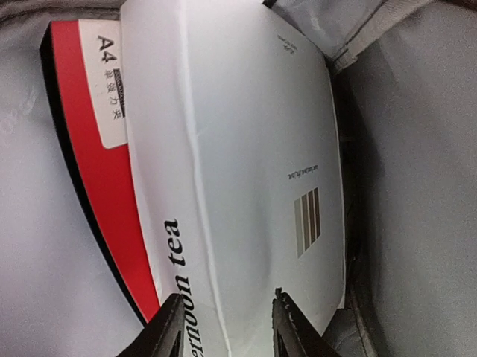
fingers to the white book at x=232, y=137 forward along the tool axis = 2 cm
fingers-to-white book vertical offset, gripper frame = Up: 6 cm
